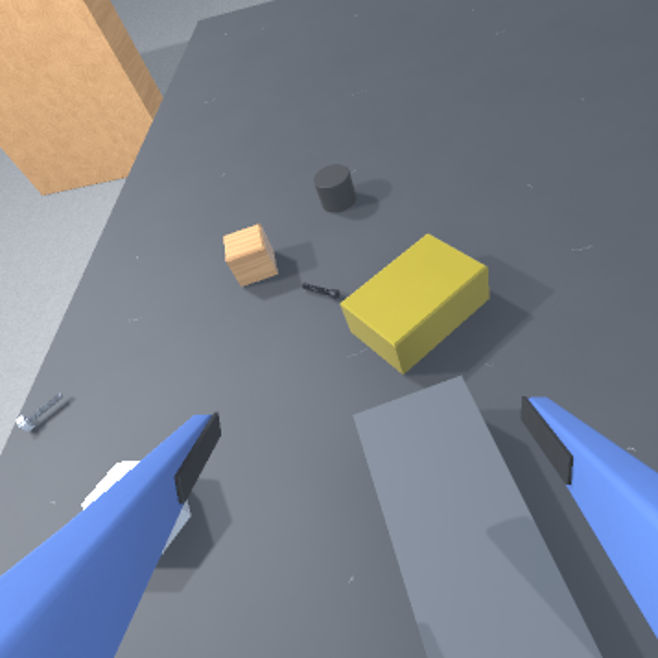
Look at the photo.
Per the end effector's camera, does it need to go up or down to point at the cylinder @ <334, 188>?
Up

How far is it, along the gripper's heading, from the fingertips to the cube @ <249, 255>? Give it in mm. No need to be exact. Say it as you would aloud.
One hundred seventy-one millimetres

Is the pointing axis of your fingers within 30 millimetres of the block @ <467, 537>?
Nope

